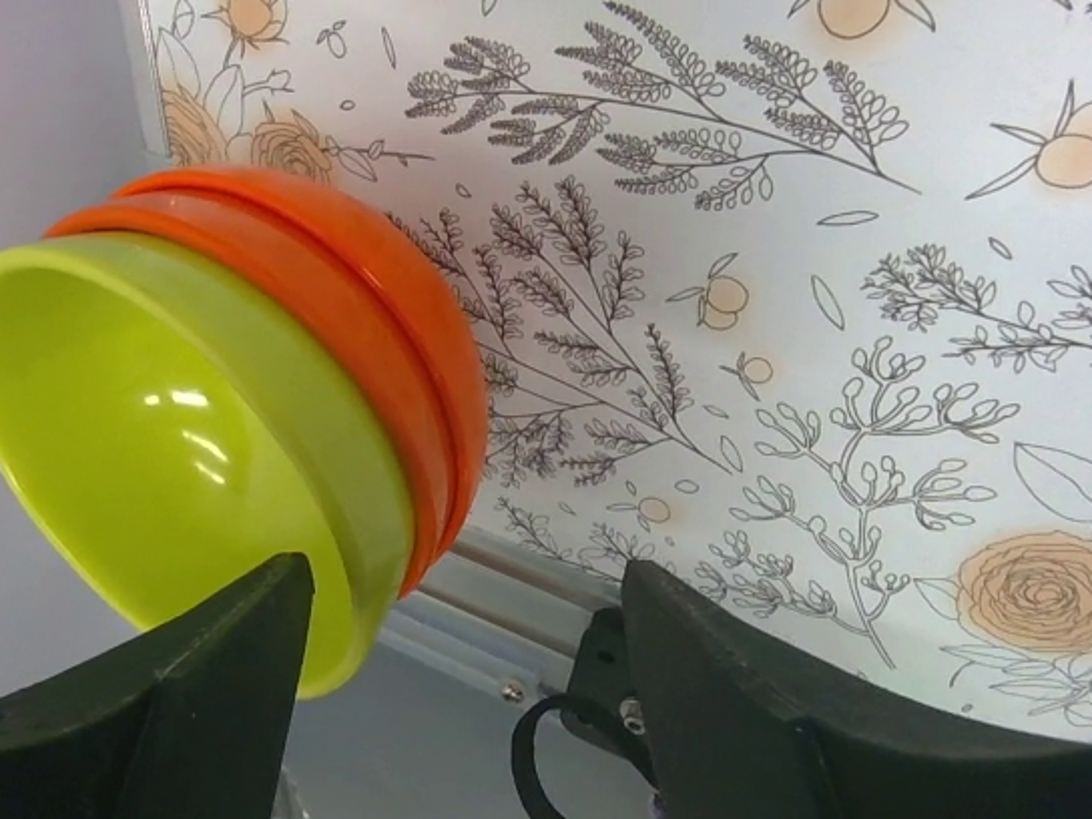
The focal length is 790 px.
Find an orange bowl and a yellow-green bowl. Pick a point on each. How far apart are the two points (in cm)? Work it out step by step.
Orange bowl: pixel (261, 249), depth ≈ 14.3 cm
Yellow-green bowl: pixel (173, 430), depth ≈ 20.8 cm
Offset in the image plane ≈ 5.0 cm
Depth offset = 20.8 - 14.3 = 6.5 cm
Total distance = √(offset in the image plane² + depth offset²) = √(5.0² + 6.5²) = 8.2 cm
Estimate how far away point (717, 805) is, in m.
0.094
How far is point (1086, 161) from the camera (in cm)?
13.7
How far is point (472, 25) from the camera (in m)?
0.170
